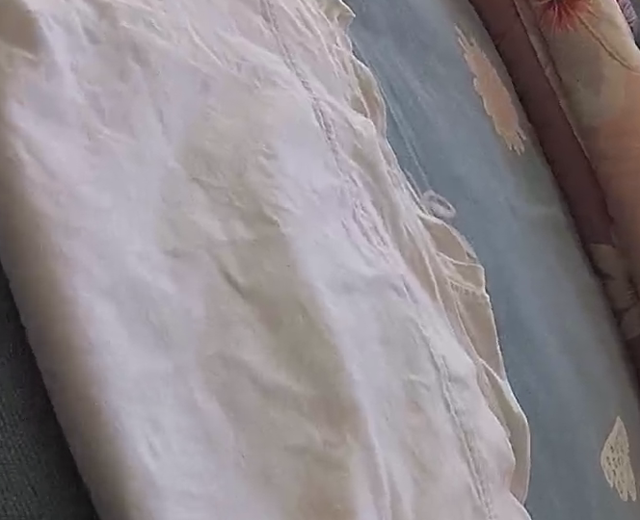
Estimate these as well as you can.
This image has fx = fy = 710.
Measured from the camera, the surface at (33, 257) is 14.6 centimeters away.
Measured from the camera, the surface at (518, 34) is 85.7 centimeters away.
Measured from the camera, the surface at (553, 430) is 41.8 centimeters away.
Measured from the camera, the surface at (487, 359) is 34.4 centimeters away.
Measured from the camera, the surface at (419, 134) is 44.0 centimeters away.
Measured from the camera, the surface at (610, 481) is 50.5 centimeters away.
